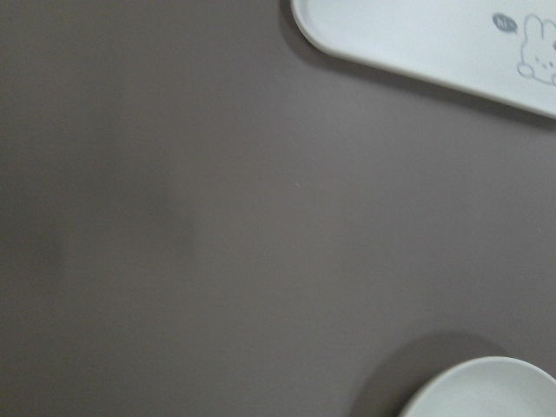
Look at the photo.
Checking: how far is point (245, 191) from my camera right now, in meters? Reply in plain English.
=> Measured from the camera, point (245, 191) is 0.282 meters away.
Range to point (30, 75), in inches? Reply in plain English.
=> Along the camera's viewing axis, point (30, 75) is 9.9 inches out.
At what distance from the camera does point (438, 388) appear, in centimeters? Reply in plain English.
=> The camera is separated from point (438, 388) by 28.7 centimeters.
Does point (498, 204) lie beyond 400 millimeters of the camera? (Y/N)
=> N.
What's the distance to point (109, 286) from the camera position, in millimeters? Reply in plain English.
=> The camera is separated from point (109, 286) by 251 millimeters.
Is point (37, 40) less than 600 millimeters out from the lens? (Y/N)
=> Y.
